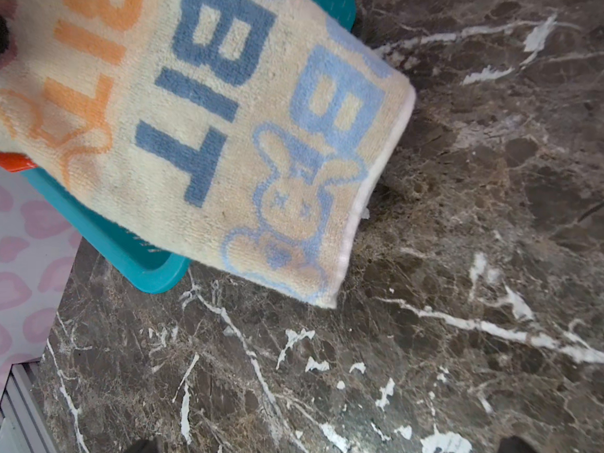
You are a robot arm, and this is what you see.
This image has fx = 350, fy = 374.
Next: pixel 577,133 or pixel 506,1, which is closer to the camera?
pixel 577,133

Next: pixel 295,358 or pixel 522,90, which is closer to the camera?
pixel 522,90

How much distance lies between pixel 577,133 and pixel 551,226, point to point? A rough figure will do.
approximately 5 centimetres

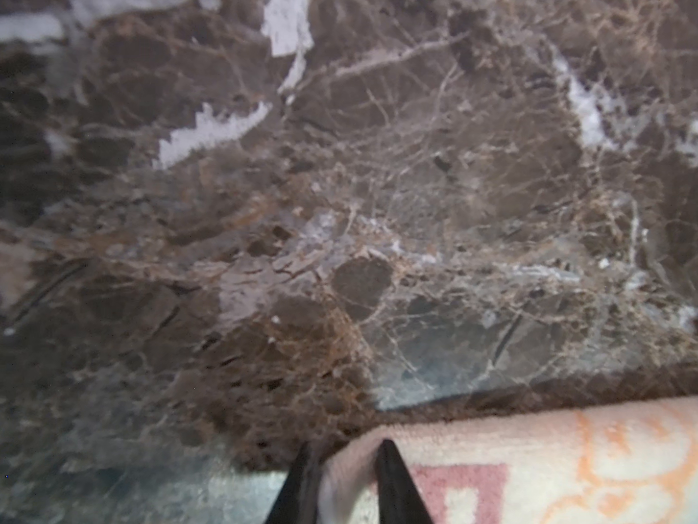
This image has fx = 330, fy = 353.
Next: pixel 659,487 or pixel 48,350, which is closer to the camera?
pixel 48,350

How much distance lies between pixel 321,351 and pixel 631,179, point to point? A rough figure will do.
approximately 11 centimetres

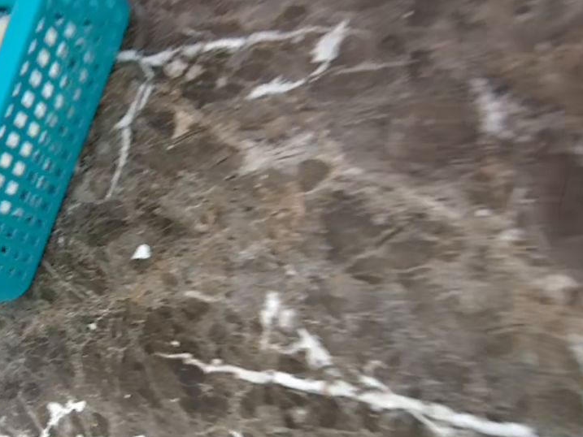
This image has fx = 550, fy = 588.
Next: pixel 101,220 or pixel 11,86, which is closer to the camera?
pixel 11,86

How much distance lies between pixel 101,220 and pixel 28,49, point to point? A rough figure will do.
approximately 11 centimetres

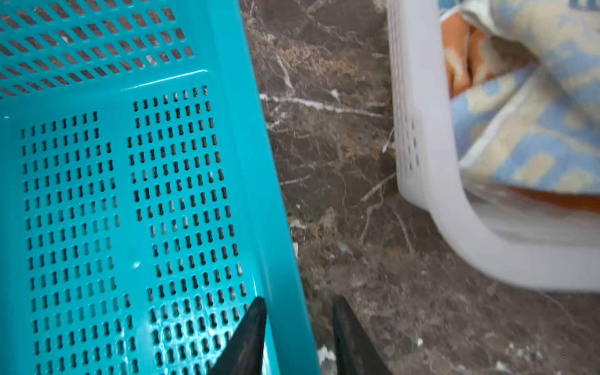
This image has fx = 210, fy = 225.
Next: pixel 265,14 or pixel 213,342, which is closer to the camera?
pixel 213,342

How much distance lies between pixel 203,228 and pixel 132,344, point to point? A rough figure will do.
approximately 9 centimetres

